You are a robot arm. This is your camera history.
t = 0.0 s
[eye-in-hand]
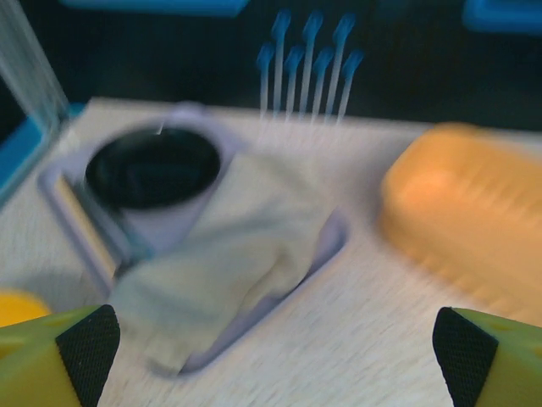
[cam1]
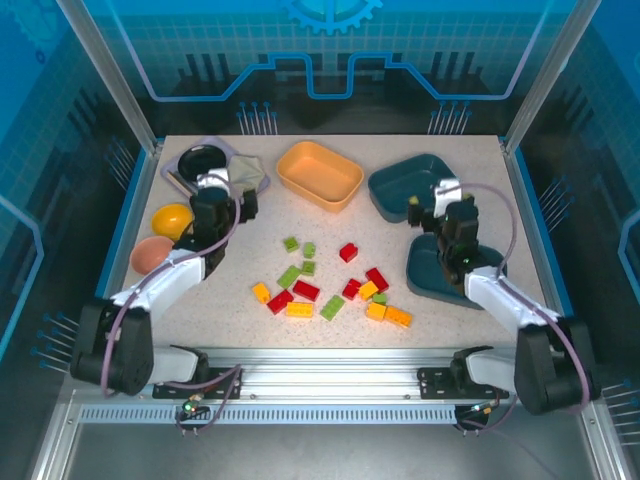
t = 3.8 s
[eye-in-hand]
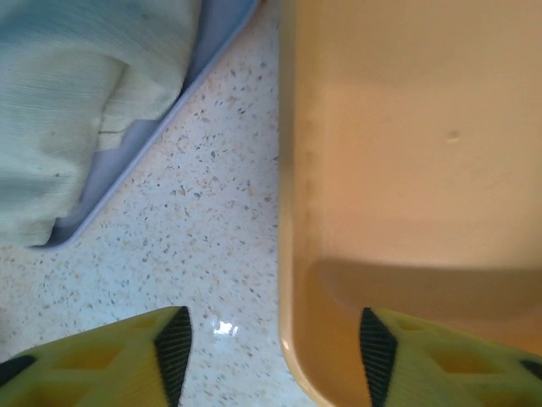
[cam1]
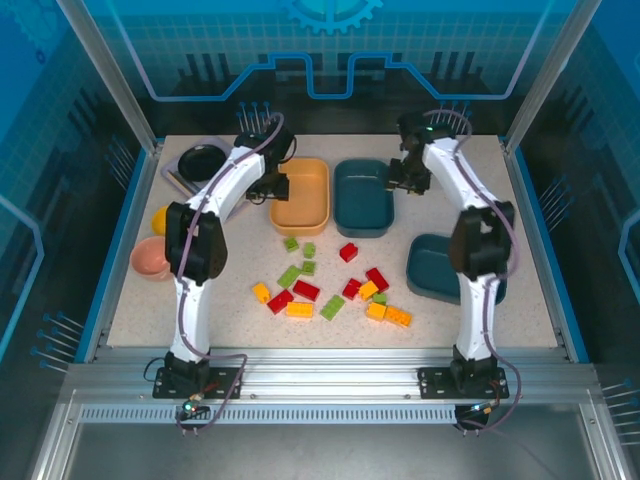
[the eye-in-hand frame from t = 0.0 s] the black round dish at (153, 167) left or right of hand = left
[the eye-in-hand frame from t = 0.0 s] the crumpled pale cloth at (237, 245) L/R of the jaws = left
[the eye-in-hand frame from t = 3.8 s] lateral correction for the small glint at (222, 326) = left
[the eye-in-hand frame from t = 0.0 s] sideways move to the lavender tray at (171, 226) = left 106 millimeters
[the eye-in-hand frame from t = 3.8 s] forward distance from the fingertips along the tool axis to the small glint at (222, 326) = 83 millimeters
